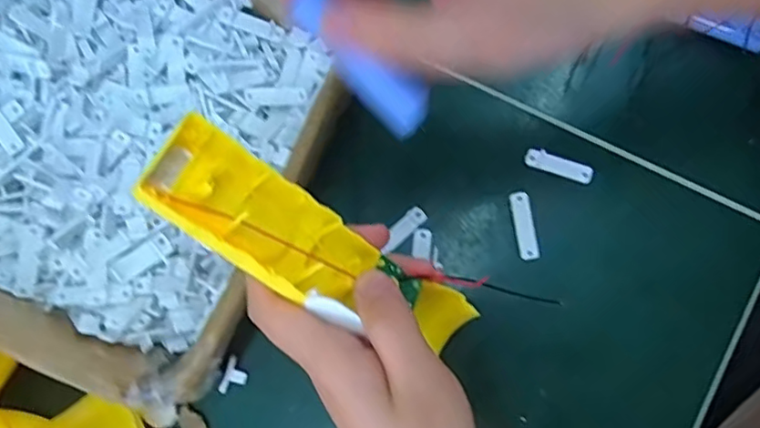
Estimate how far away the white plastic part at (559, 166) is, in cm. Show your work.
Edge pixels: (525, 154), (593, 177)
Actual span ≈ 4.1 cm
Apparent span = √((593 − 525)² + (177 − 154)²) = 72 px
Focal length ≈ 600 px
Depth = focal length × actual span / apparent span = 600 × 4.1 / 72 = 34.2 cm
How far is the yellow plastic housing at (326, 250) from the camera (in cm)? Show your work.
Edge pixels: (160, 152), (445, 347)
Actual span ≈ 14.7 cm
Apparent span = √((445 − 160)² + (347 − 152)²) = 345 px
Depth = focal length × actual span / apparent span = 600 × 14.7 / 345 = 25.6 cm
